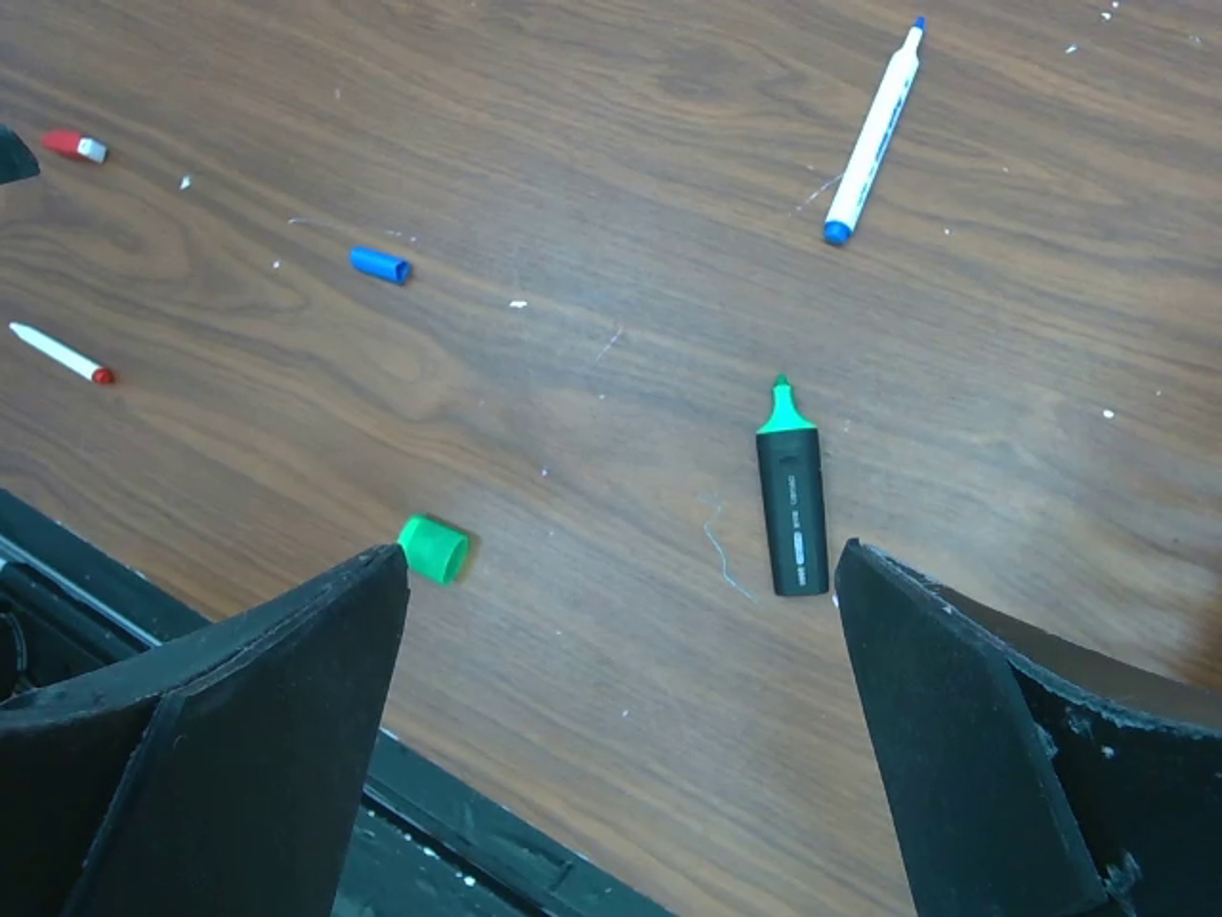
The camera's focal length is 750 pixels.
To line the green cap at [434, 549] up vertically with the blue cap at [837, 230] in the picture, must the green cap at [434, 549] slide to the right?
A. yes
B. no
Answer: A. yes
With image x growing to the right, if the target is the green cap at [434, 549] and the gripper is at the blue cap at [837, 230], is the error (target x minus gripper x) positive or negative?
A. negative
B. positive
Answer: A. negative
